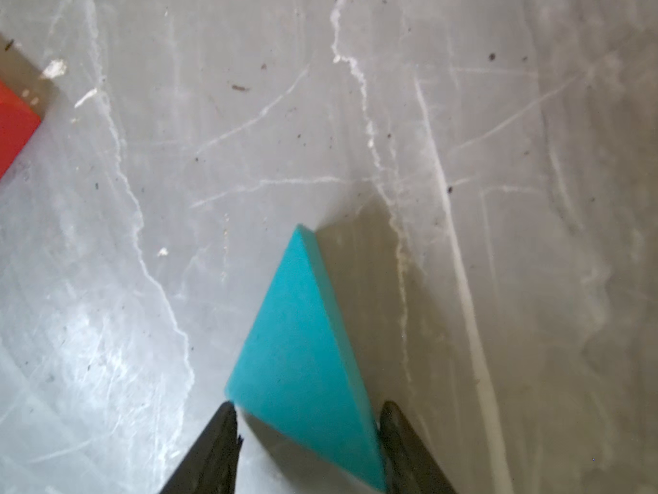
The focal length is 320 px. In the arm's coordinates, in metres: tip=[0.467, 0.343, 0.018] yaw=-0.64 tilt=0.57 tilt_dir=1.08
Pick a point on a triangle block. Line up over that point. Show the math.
Triangle block: at (299, 344)
Where the gripper would land: (296, 418)
Offset right in the image ≈ 0.002 m
Offset up in the image ≈ 0.021 m
Image right, in the arm's axes = (cos(yaw), sin(yaw)) = (cos(-0.64), sin(-0.64)) = (0.802, -0.597)
Image up, in the arm's axes = (-sin(yaw), cos(yaw)) = (0.597, 0.802)
Move = offset right × image right + offset up × image up = 0.002 × (0.802, -0.597) + 0.021 × (0.597, 0.802) = (0.014, 0.016) m
Target = tip + move = (0.467, 0.343) + (0.014, 0.016) = (0.481, 0.359) m
Length of the move = √(0.014² + 0.016²) = 0.021 m
Already lined up (within 0.02 m)? 0.021 ≥ 0.02, so no
